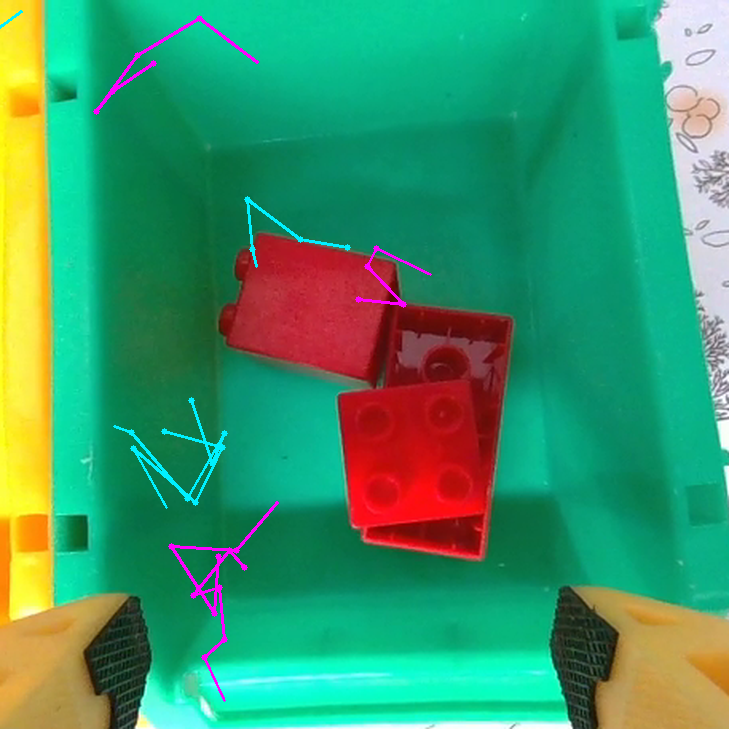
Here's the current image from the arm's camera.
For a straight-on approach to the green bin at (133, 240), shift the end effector 49 millimeters to the left and 41 millimeters up.
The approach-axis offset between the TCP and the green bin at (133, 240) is 74 millimeters.
